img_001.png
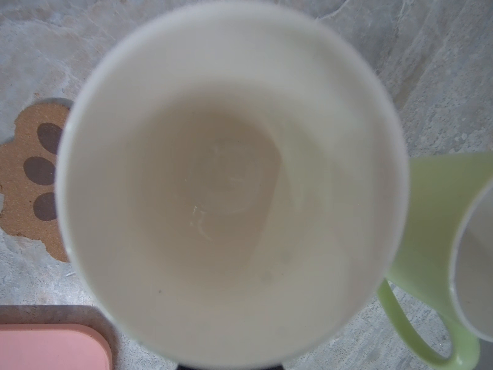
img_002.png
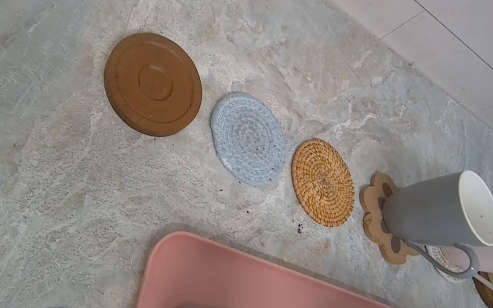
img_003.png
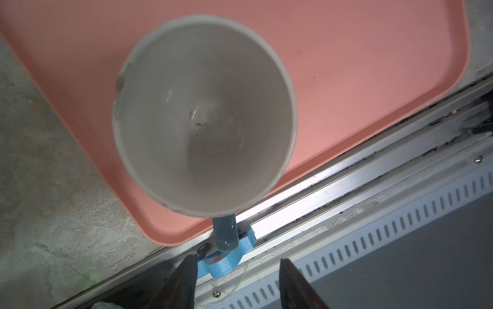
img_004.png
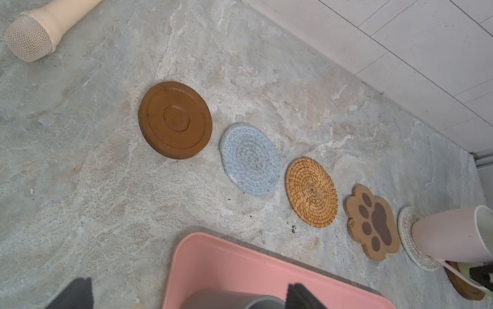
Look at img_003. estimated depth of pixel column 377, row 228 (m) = 0.213
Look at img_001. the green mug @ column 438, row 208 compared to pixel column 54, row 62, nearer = green mug @ column 438, row 208
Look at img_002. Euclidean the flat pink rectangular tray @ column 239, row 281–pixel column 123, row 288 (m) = 0.119
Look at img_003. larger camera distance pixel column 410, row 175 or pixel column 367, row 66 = pixel column 410, row 175
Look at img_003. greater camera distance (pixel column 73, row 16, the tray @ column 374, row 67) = tray @ column 374, row 67
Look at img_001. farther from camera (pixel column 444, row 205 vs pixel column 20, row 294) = pixel column 20, row 294
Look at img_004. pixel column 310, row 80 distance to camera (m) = 0.581
